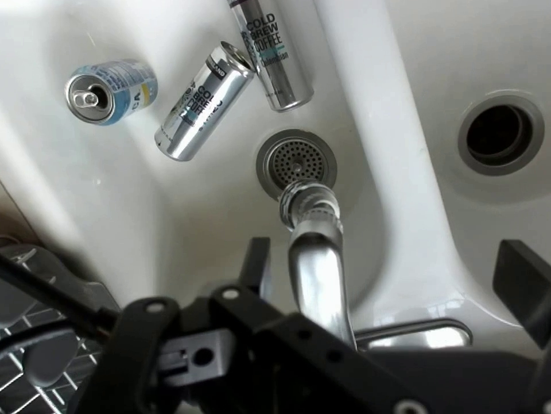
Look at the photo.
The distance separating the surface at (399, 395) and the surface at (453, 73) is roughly 57.0 cm.
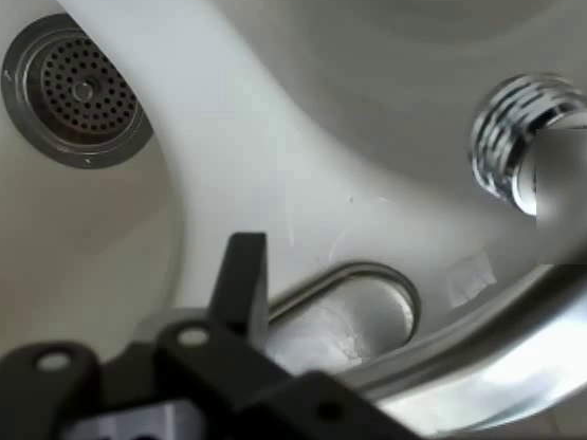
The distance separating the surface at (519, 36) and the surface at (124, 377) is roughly 50.5 cm.
